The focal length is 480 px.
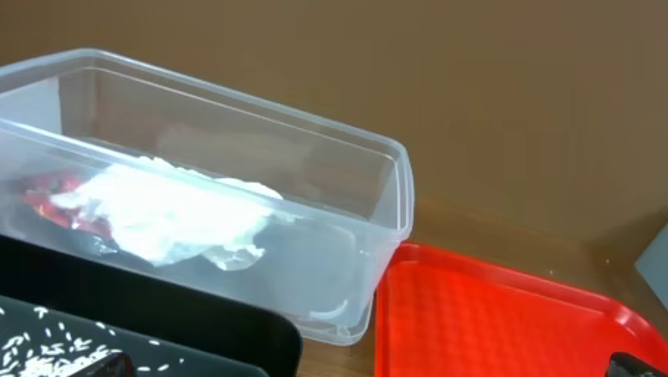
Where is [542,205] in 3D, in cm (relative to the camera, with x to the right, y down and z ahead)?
(28.0, 2.3, 61.8)

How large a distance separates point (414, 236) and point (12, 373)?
1.233 ft

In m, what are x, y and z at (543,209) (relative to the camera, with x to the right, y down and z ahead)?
(0.283, 0.029, 0.621)

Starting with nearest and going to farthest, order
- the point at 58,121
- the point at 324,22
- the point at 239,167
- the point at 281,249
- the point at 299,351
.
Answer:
the point at 299,351, the point at 281,249, the point at 58,121, the point at 239,167, the point at 324,22

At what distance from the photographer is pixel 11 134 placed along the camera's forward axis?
307 mm

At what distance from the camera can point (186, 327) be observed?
311 mm

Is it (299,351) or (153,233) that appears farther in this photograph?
(153,233)

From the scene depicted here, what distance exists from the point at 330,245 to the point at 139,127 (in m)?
0.274

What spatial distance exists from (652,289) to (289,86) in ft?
1.720

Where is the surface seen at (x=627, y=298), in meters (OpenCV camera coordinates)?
(0.348, 0.130, 0.531)

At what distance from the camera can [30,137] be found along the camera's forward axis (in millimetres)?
305

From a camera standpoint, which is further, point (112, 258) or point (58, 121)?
point (58, 121)

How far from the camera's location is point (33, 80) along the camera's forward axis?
394 mm

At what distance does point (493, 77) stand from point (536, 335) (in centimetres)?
29.9

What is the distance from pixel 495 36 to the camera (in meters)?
0.535

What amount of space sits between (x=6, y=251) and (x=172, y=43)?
350 mm

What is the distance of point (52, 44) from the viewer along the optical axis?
607 millimetres

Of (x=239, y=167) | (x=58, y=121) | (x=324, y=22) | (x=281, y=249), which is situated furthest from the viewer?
(x=324, y=22)

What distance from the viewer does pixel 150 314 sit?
1.019 ft

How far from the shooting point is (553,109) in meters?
0.562

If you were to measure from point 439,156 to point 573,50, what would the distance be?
0.197m

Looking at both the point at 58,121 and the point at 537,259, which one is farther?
the point at 537,259

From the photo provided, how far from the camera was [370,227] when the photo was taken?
30.7cm
